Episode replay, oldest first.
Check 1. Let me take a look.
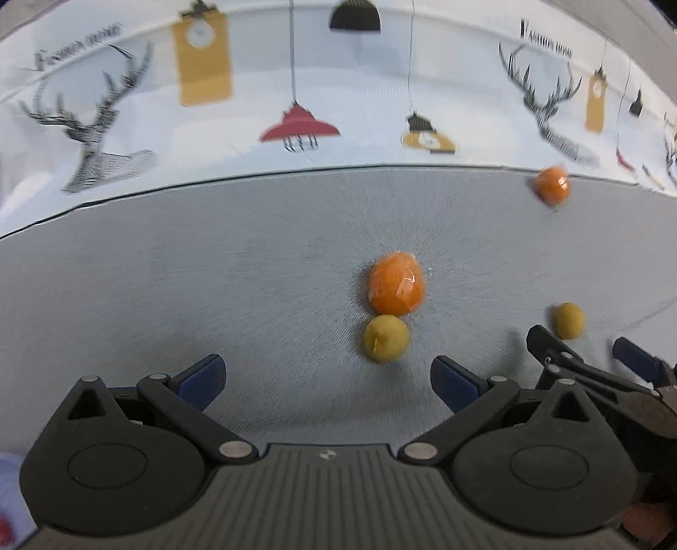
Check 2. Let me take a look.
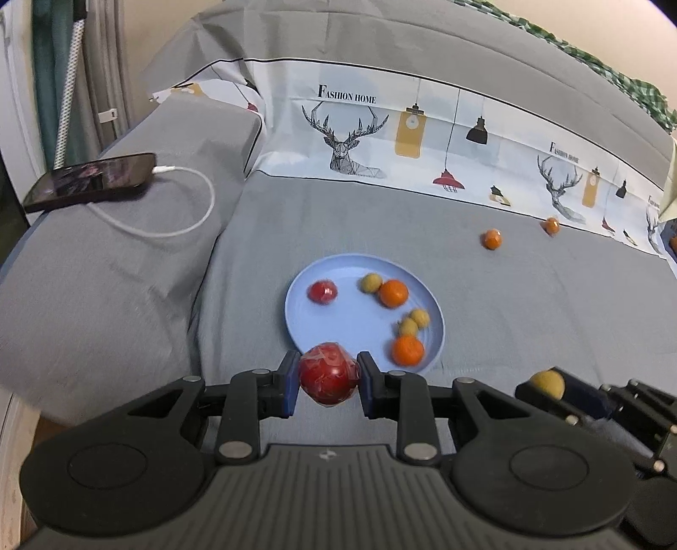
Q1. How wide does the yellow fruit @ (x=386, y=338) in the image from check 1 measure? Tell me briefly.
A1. The yellow fruit @ (x=386, y=338) in the image from check 1: about 1.1 in.

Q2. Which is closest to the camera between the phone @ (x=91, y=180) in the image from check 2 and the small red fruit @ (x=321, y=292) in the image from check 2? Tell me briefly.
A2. That would be the phone.

